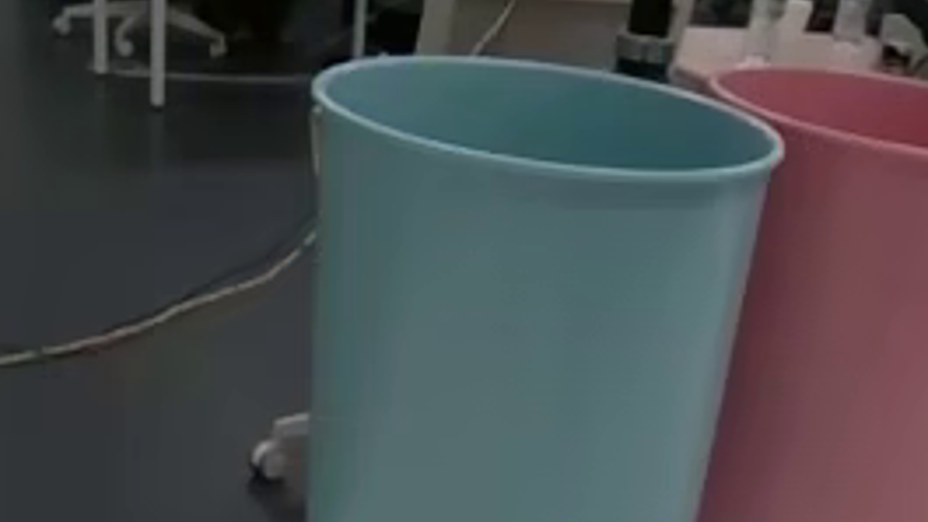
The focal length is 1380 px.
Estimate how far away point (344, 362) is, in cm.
46.7
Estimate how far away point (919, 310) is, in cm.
53.1
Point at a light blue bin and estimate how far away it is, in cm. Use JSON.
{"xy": [523, 338], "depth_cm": 43.6}
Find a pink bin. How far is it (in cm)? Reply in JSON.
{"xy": [898, 289], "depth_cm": 52.7}
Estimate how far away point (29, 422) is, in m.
2.55
